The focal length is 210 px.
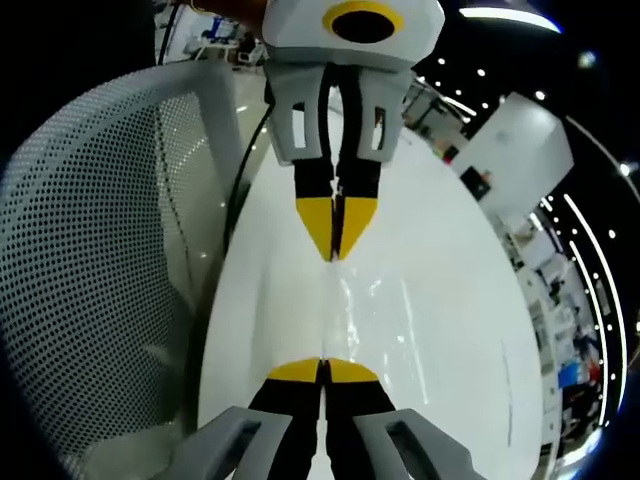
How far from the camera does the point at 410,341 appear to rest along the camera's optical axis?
0.717 ft

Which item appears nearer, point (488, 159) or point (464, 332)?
point (464, 332)

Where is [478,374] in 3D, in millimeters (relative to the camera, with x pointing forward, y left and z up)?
(241, -269, -206)

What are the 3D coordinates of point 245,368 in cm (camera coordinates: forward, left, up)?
(13.6, 5.7, -8.7)

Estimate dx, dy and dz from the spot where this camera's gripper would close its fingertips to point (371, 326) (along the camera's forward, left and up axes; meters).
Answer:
(0.079, -0.041, -0.021)

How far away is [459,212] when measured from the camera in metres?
0.61

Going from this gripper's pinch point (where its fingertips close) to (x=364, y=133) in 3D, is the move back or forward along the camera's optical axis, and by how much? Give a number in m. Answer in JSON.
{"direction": "back", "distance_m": 0.021}

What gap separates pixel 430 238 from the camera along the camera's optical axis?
37.8cm

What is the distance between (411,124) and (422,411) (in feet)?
16.00

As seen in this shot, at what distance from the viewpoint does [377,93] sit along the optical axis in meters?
0.09

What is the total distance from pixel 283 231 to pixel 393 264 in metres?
0.15

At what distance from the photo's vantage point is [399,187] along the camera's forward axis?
1.448ft

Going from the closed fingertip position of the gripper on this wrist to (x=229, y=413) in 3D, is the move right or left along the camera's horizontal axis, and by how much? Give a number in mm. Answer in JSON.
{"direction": "left", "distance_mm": 39}

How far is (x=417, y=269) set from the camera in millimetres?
298

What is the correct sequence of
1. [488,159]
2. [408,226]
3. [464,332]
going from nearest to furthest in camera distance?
[464,332]
[408,226]
[488,159]

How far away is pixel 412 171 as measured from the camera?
1.889ft

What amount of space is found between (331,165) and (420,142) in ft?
4.33

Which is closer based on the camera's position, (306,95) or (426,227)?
(306,95)

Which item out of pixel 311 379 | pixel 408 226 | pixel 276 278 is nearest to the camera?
pixel 311 379

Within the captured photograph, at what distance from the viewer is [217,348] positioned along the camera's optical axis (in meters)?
0.14

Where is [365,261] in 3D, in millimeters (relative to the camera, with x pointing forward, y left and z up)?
(256, -55, -10)

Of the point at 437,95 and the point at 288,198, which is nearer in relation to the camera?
the point at 288,198

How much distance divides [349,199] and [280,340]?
0.397 ft

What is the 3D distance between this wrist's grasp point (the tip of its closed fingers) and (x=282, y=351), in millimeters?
56

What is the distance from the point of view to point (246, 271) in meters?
0.18

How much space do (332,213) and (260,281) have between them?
0.09 metres
